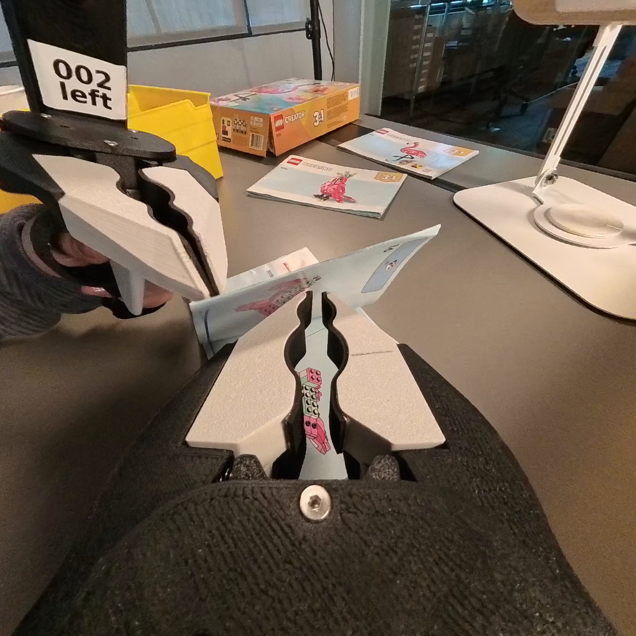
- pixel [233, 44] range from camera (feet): 7.8
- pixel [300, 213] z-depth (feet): 1.1
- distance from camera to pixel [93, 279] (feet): 0.5
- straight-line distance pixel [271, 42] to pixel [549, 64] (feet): 9.8
